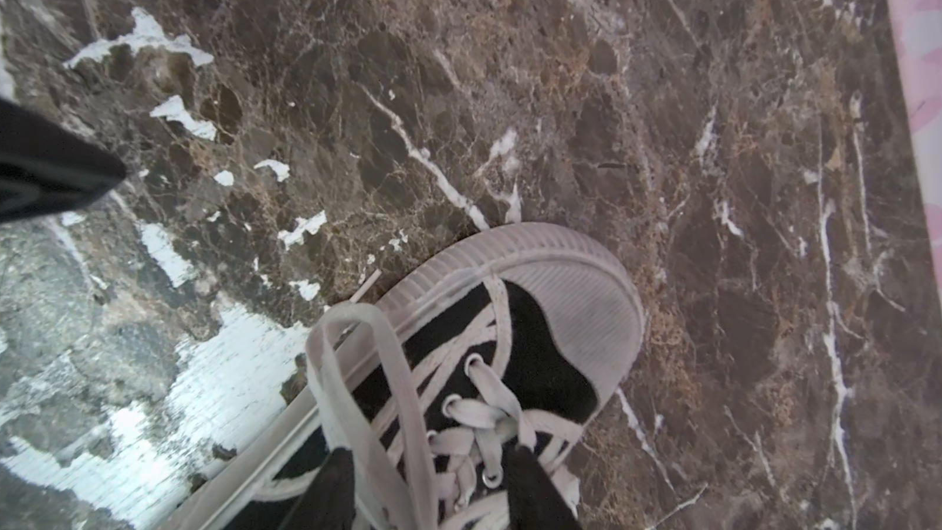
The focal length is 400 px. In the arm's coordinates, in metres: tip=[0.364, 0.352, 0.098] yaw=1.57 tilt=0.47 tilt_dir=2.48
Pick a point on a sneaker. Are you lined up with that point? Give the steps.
Sneaker: at (481, 364)
Going straight down, the gripper lands at: (394, 402)
Offset right in the image ~ 0.035 m
Offset up in the image ~ 0.004 m
Image right, in the arm's axes = (cos(yaw), sin(yaw)) = (cos(1.57), sin(1.57)) = (0.001, 1.000)
Image up, in the arm's axes = (-sin(yaw), cos(yaw)) = (-1.000, 0.001)
Move = offset right * image right + offset up * image up = 0.035 * (0.001, 1.000) + 0.004 * (-1.000, 0.001) = (-0.004, 0.035) m
Goal = tip + move = (0.364, 0.352) + (-0.004, 0.035) = (0.360, 0.387) m
Length of the move = sqrt((-0.004)**2 + 0.035**2) = 0.035 m
Lined up (within 0.02 m)? 0.035 >= 0.02, so no
